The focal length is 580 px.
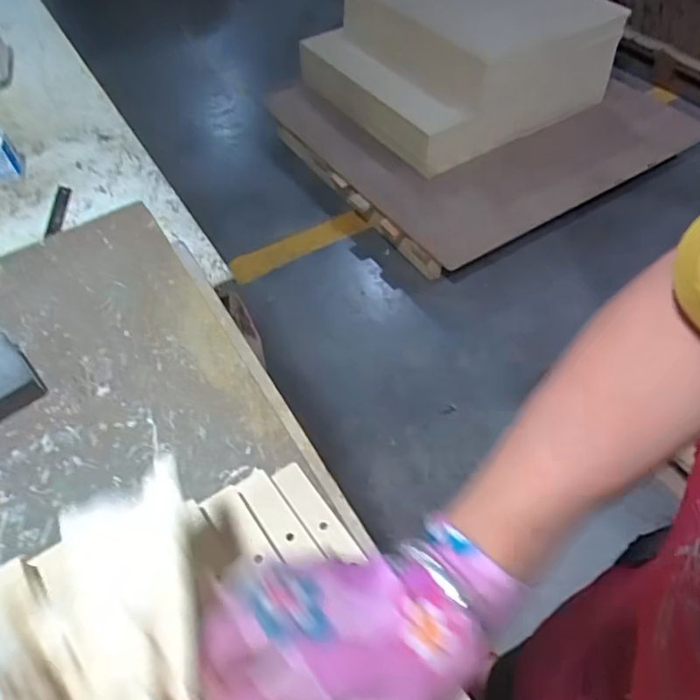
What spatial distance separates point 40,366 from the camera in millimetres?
505

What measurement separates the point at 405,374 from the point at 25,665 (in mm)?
1631

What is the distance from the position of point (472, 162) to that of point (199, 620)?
215.4 cm

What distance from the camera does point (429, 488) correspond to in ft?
4.715

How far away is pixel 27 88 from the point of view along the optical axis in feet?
2.831

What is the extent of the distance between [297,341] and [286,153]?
103.5 centimetres

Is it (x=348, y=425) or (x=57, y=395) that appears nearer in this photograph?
(x=57, y=395)

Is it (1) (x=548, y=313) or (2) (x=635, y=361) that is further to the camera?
(1) (x=548, y=313)

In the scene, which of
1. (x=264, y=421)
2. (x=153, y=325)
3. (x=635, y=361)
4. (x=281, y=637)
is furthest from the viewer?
(x=153, y=325)

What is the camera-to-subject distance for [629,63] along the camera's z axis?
2426 millimetres

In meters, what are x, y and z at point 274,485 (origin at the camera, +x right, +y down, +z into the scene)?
(-0.051, 0.091, 0.391)

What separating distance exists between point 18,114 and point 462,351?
4.398 feet

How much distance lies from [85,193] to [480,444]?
1.113m

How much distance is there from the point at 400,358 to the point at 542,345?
453mm

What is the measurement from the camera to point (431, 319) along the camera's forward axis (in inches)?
72.15

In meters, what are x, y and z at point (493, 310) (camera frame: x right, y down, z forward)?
(0.464, -0.128, 1.861)

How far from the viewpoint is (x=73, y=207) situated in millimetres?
674

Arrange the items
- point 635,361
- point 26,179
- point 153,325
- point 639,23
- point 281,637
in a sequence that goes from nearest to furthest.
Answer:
point 281,637, point 635,361, point 153,325, point 26,179, point 639,23

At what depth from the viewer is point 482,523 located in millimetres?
291

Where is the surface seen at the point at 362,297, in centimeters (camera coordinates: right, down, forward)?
(4.1, -17.3, 188.5)

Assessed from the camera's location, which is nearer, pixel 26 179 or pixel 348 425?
pixel 26 179

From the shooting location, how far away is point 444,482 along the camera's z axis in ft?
4.740

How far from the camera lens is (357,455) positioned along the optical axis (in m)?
1.604
